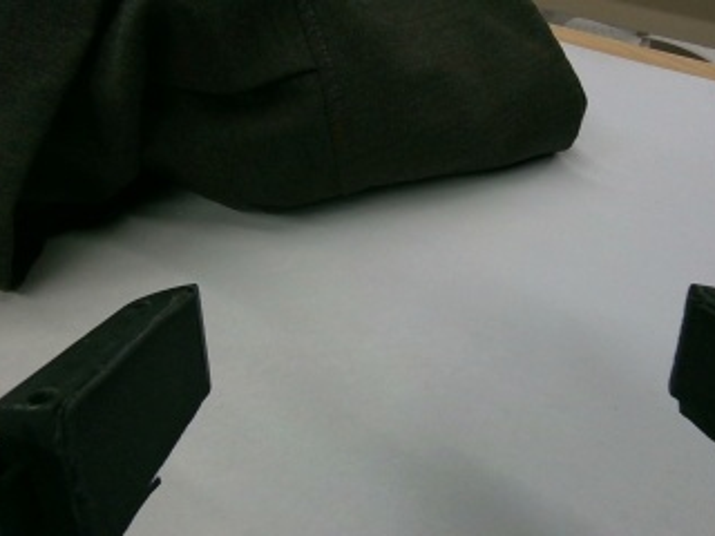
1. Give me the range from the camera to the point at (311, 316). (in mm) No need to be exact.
176
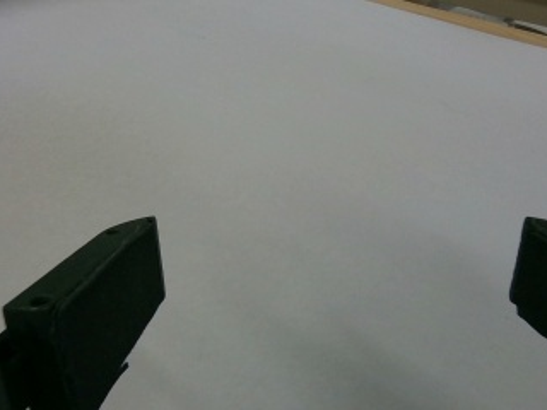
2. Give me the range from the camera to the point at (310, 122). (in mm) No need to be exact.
234
